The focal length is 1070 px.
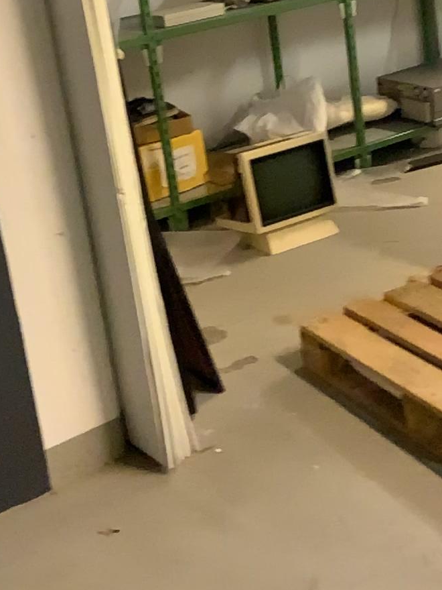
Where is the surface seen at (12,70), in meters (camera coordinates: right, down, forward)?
(-0.51, -0.54, 2.54)

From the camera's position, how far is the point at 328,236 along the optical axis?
14.5 ft

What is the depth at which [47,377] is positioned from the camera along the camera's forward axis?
112 inches

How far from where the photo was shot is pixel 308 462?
9.36ft

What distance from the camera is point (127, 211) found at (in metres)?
2.67

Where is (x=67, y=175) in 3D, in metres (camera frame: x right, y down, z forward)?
(-0.39, -0.30, 2.69)

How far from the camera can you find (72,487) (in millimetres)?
2887

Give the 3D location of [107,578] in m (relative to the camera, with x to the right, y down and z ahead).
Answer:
(-0.26, 0.63, 2.53)

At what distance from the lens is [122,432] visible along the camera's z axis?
9.89 feet

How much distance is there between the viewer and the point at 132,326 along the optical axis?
280 cm

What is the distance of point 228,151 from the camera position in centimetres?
461

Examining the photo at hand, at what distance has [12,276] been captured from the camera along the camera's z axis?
2.69m
